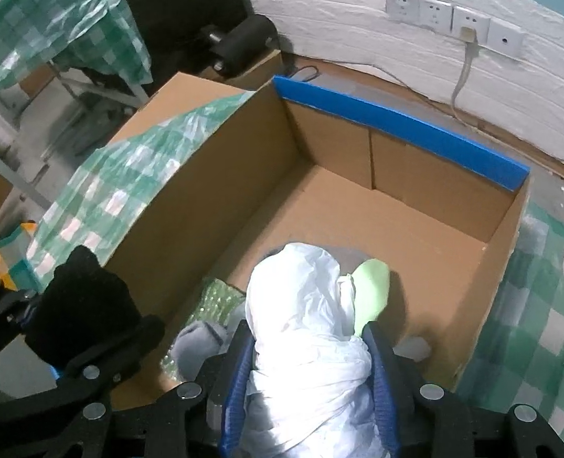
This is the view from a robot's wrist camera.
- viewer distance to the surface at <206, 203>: 28 centimetres.
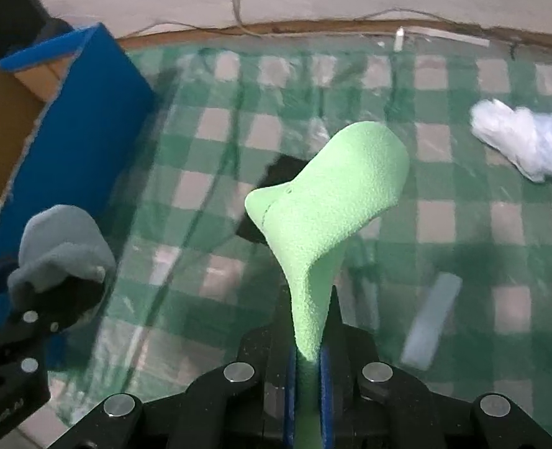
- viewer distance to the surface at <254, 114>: 34 centimetres.
